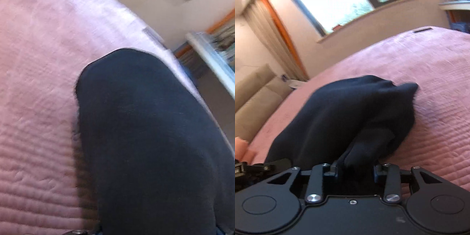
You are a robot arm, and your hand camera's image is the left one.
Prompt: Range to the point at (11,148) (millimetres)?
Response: 145 millimetres.

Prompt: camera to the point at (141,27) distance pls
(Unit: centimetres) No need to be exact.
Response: 95 centimetres.

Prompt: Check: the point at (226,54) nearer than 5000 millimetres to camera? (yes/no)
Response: Yes.

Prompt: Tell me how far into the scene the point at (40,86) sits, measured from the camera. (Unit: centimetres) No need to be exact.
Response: 21 centimetres.

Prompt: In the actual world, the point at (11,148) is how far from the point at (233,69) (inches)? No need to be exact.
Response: 89 inches.

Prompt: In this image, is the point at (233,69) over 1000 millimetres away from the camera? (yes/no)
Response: Yes.

